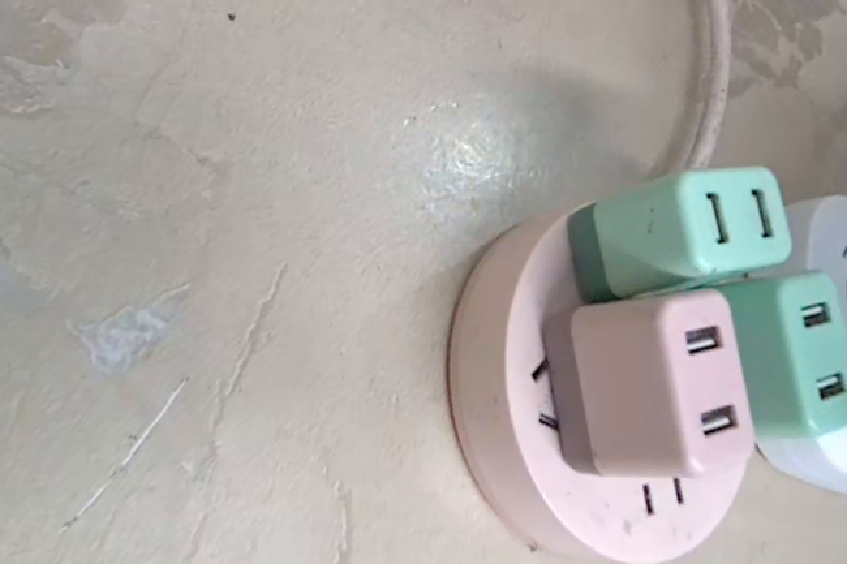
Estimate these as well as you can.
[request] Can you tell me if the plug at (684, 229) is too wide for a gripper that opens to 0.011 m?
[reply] yes
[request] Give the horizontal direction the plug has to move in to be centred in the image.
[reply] left
